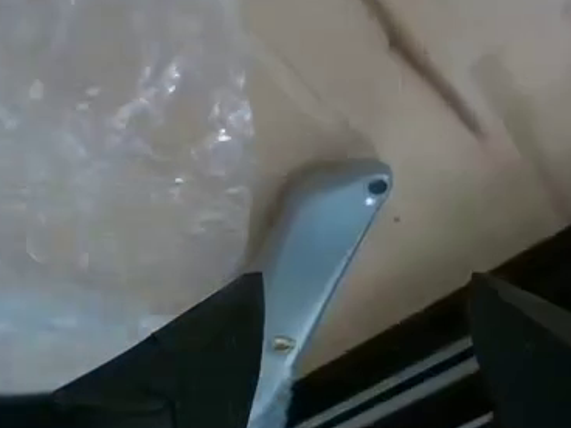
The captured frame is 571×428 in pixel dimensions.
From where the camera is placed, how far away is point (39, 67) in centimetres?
13.6

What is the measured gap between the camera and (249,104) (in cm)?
14.2

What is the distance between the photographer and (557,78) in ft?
0.462

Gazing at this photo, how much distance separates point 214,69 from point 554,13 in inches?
3.68

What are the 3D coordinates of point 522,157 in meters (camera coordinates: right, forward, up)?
(0.078, 0.158, 0.019)

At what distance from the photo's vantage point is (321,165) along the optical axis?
156 millimetres

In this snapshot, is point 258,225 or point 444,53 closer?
point 444,53

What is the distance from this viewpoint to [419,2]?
5.00 inches

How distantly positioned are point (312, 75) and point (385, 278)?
0.087 m

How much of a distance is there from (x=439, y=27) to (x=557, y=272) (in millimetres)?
96

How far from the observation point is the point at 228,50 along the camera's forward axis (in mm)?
134

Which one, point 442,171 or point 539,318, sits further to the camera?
point 442,171

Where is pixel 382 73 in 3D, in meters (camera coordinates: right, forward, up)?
(0.028, 0.139, 0.040)

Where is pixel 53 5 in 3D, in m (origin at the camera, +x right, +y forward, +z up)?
(-0.057, 0.128, 0.052)

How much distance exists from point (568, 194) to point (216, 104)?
0.404 feet

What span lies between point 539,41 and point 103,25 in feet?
0.385

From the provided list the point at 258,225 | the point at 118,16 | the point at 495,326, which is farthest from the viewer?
the point at 258,225

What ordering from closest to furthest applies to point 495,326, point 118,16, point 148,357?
point 148,357, point 495,326, point 118,16

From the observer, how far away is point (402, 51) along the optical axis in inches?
5.33

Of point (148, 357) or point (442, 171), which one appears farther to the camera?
point (442, 171)

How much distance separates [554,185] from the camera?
0.165m

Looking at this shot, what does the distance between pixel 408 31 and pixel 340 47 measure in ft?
0.062

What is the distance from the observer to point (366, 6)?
12.7 cm
